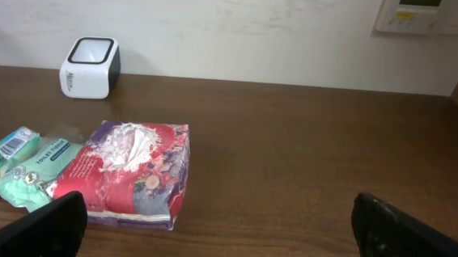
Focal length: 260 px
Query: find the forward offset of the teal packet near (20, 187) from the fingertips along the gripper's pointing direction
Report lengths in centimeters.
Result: approx. 13.0 cm
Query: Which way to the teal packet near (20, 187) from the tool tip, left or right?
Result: left
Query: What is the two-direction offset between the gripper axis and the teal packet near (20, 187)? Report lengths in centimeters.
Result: 19.5 cm to the left; 10.7 cm down
